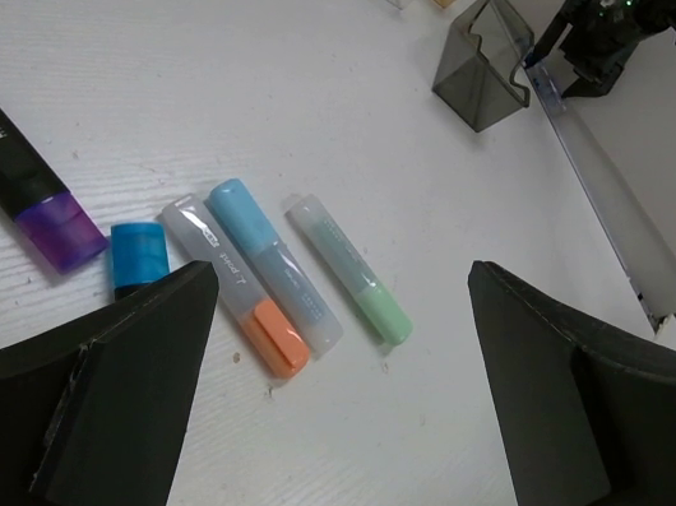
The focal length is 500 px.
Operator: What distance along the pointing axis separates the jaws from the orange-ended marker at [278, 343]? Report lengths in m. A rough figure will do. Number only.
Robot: 0.04
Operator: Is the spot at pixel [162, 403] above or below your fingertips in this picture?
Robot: below
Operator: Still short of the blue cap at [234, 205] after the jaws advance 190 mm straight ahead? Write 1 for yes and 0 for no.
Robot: 0
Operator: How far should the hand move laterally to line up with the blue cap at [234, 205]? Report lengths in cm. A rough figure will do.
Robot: 7 to the left
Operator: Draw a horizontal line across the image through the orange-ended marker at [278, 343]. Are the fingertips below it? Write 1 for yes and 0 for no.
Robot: 0
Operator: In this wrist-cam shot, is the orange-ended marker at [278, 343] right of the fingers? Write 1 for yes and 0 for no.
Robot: 0
